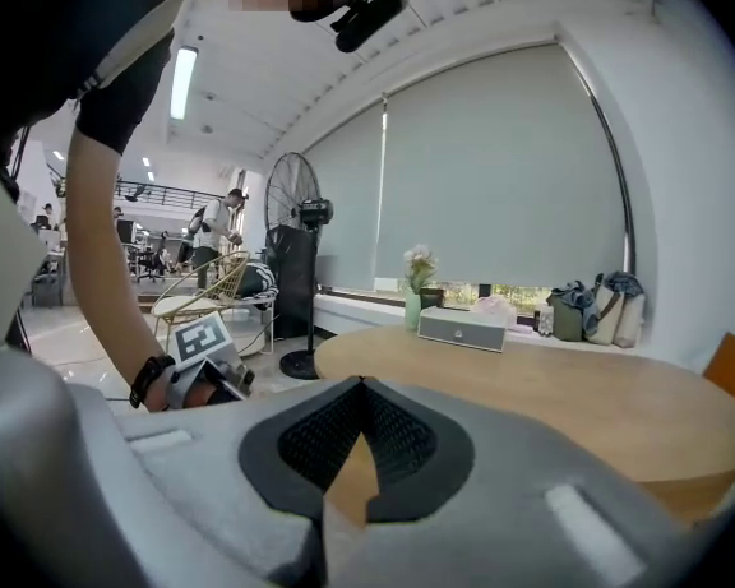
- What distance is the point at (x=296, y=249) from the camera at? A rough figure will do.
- 4 feet
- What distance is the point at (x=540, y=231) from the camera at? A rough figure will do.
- 3 feet
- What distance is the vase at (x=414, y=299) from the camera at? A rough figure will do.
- 2 feet
